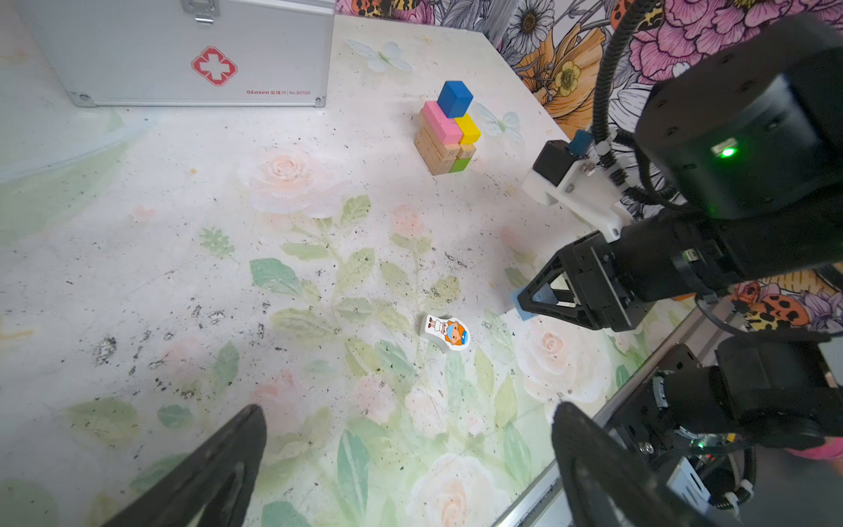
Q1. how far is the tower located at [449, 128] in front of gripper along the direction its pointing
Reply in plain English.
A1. Counting only the direction the gripper points, the tower located at [449, 128] is ahead of the jaw tips by 0.35 metres.

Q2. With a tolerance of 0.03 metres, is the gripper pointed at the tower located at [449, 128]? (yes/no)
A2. no

